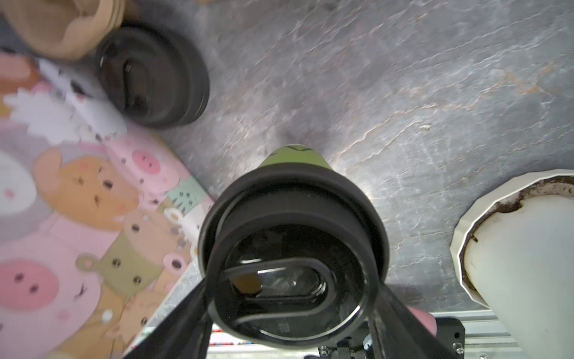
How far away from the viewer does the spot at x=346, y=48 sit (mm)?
Around 189 mm
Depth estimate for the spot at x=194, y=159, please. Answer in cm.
Around 24.2 cm
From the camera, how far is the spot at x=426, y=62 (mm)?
Around 185 mm
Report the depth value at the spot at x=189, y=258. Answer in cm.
Around 18.7 cm
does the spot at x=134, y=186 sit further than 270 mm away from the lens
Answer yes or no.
No
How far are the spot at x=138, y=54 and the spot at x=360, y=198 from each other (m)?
Around 0.206 m
